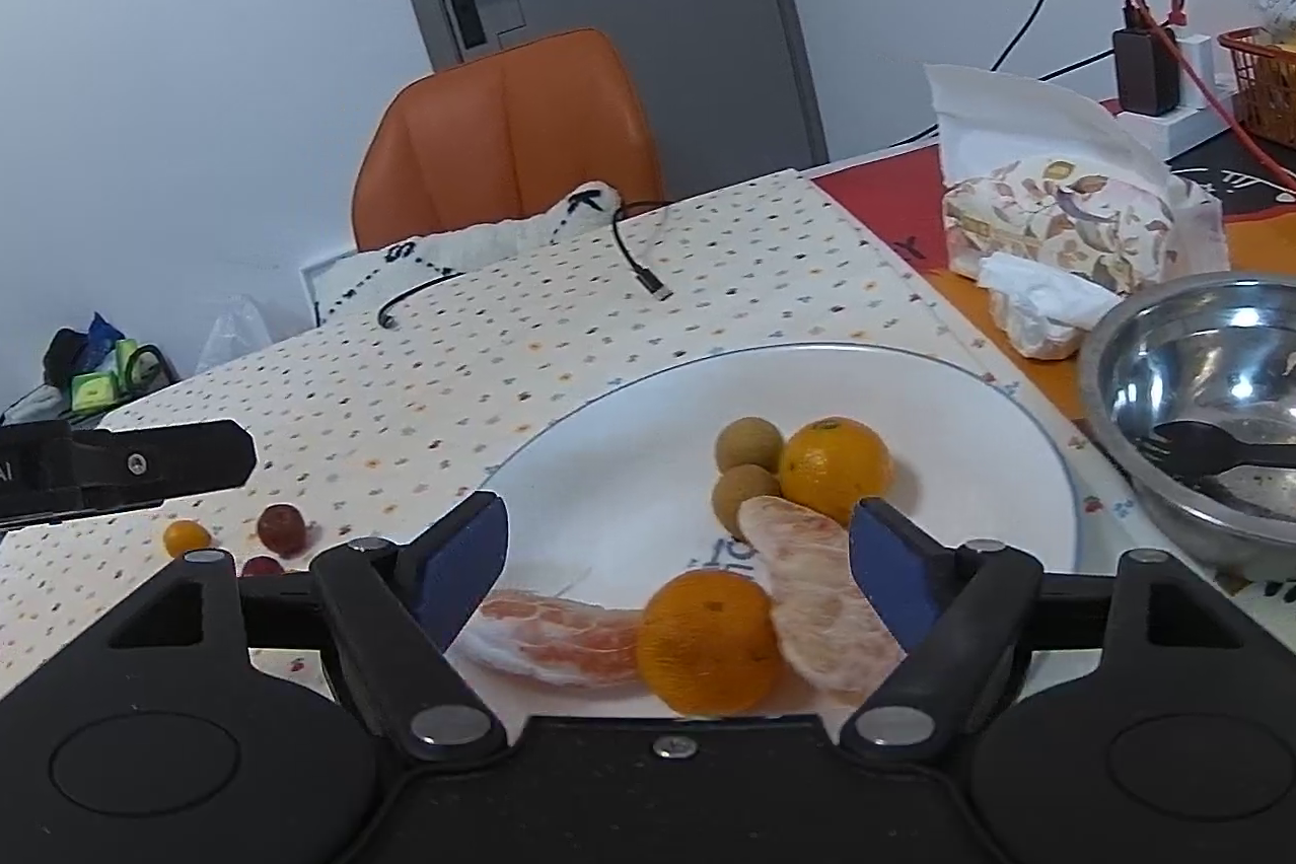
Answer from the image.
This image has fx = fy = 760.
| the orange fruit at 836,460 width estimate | 3.7 centimetres |
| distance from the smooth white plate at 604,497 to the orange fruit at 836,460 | 9.6 centimetres |
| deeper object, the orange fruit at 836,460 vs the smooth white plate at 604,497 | the smooth white plate |
